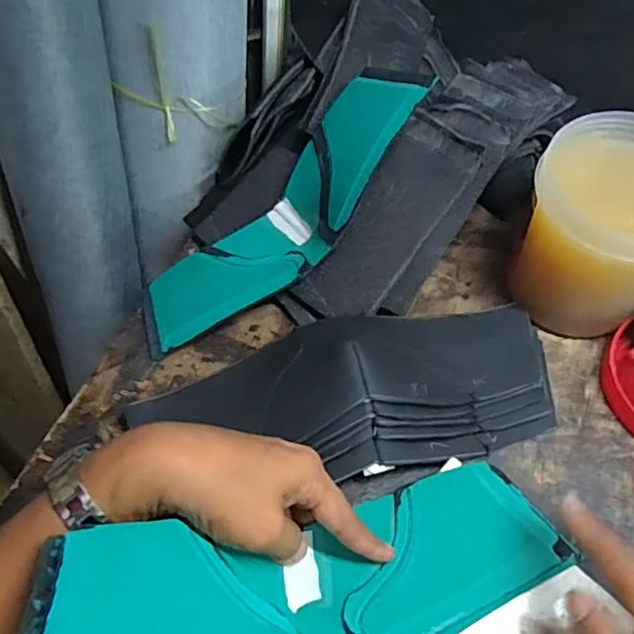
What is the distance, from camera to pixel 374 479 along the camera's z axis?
393mm

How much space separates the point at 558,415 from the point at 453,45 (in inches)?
15.90

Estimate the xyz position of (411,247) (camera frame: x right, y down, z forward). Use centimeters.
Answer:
(7.4, -5.4, 44.9)

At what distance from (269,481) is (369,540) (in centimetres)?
8.2

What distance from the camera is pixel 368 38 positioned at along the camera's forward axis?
1.688 feet

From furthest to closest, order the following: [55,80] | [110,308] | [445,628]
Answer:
[110,308] → [55,80] → [445,628]

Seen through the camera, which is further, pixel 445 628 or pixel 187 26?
pixel 187 26

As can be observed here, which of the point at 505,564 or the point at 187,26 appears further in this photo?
the point at 187,26

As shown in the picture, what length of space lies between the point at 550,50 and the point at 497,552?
1.615 ft

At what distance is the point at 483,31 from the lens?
23.31 inches

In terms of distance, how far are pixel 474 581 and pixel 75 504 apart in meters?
0.23

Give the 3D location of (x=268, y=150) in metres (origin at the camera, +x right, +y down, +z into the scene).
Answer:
(-0.043, -0.148, 0.513)

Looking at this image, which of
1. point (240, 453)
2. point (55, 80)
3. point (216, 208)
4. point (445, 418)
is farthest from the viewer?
point (216, 208)

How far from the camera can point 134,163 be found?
541 mm

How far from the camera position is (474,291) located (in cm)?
49.2

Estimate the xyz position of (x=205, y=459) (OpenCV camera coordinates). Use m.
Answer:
(-0.053, 0.068, 0.273)

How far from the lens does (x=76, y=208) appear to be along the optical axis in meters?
0.52

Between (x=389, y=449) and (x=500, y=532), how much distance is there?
0.278ft

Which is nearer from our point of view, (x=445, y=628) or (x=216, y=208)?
(x=445, y=628)

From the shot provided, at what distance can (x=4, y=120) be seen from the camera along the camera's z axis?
0.48 m

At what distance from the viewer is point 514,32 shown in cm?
58.3

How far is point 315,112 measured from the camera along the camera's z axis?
1.593 ft

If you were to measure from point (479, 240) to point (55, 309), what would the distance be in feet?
1.47
